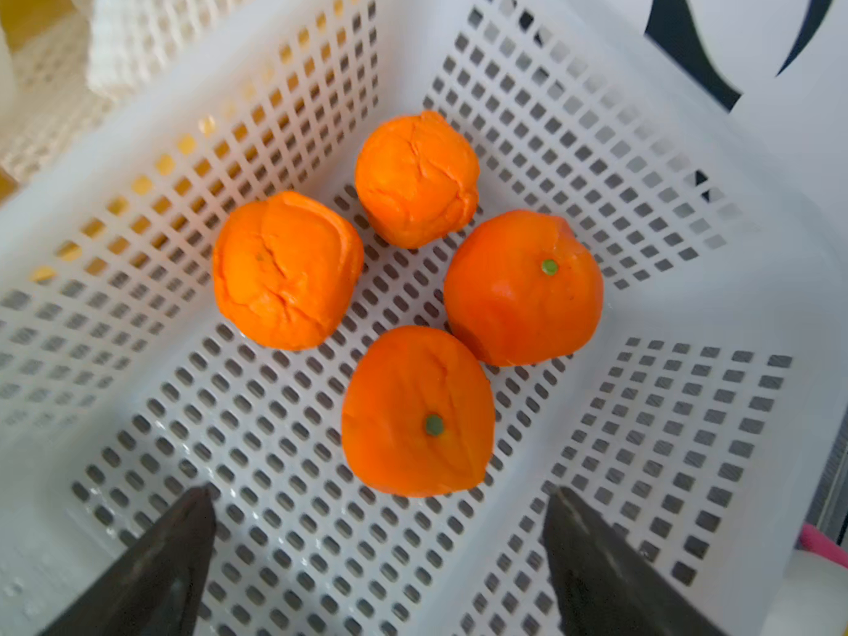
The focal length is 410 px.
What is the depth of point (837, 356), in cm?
16.2
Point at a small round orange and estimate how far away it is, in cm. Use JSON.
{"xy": [417, 406], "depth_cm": 17.1}
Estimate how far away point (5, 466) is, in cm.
17.4
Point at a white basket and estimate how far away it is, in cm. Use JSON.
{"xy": [35, 408], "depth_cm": 17.1}
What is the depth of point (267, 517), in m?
0.218
